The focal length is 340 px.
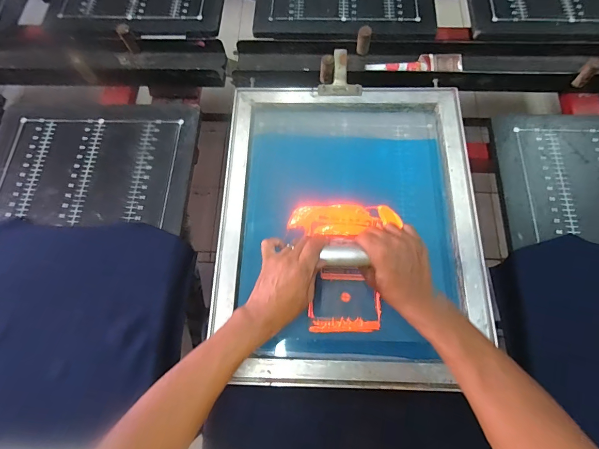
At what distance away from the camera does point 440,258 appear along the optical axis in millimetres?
549

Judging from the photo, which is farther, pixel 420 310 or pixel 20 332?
pixel 20 332

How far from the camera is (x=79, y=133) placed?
25.56 inches

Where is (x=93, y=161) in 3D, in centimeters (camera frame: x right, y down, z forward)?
(-38.8, -11.8, 63.9)

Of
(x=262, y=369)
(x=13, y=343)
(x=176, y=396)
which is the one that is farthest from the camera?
(x=13, y=343)

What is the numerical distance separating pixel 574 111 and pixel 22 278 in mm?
1043

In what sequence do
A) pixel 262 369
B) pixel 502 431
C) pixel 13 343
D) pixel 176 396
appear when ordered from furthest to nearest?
pixel 13 343, pixel 262 369, pixel 176 396, pixel 502 431

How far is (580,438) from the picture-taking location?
0.972 feet

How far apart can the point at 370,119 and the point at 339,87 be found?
0.275 ft

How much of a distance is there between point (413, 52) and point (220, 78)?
1.264 feet

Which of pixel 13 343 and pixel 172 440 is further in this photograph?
pixel 13 343

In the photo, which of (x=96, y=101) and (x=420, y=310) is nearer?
(x=420, y=310)

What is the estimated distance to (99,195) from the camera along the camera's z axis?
2.019 feet

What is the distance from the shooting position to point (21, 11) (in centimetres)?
78.6

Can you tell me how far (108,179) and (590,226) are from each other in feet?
2.764

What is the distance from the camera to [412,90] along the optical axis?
0.625 meters

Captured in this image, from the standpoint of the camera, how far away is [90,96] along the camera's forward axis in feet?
2.223

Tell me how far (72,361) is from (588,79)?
995 millimetres

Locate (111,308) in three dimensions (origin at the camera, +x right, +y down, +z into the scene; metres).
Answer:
(-0.296, 0.133, 0.534)

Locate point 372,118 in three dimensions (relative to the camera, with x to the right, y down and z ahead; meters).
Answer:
(0.136, -0.198, 0.638)

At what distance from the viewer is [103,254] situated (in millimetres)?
572

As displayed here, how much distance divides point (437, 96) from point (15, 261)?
31.17 inches

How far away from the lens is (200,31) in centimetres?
73.1
